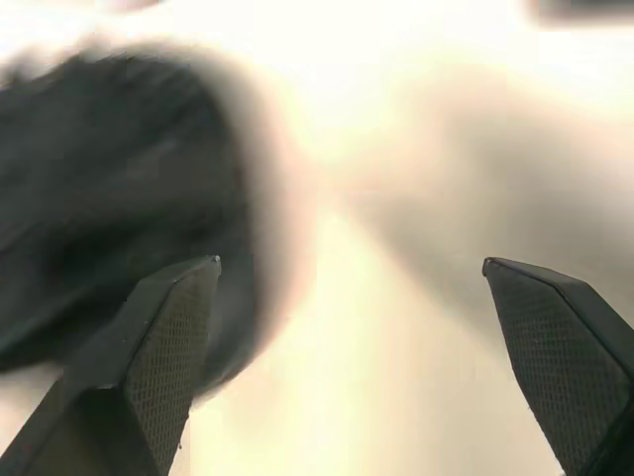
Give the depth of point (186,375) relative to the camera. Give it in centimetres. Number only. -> 7.9
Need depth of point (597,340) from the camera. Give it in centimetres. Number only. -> 6.2
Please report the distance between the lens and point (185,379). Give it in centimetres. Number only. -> 7.8
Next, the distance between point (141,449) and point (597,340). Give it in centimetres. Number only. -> 7.5
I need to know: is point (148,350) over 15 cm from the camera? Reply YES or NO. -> NO
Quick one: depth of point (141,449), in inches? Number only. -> 2.4
